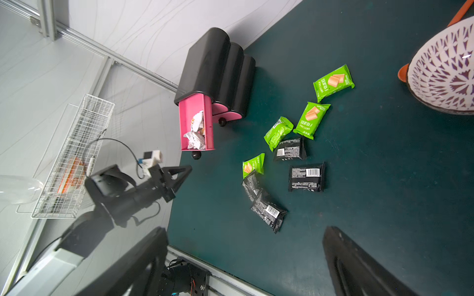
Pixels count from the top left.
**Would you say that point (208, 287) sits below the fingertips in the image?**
Yes.

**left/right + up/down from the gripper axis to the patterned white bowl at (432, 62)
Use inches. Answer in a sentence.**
Aligning the claw with the patterned white bowl at (432, 62) in the gripper's frame takes 10.2 inches to the right and 3.2 inches up.

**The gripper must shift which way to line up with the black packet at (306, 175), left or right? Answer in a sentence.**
Horizontally, the black packet at (306, 175) is offset from the gripper to the right.

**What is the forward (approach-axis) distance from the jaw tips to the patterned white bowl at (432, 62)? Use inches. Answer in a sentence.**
In the gripper's forward direction, the gap from the tips to the patterned white bowl measures 7.5 inches.

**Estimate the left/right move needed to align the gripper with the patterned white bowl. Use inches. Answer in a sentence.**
The TCP must translate sideways to align with the patterned white bowl, by 10.2 inches to the right.

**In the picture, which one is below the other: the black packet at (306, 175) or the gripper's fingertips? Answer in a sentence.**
In the picture, the gripper's fingertips are below the black packet at (306, 175).

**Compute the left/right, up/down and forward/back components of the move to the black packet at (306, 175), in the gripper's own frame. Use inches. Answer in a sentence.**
In the end effector's frame, the offset from the fingertips to the black packet at (306, 175) is 5.1 inches to the right, 4.5 inches down and 8.5 inches forward.

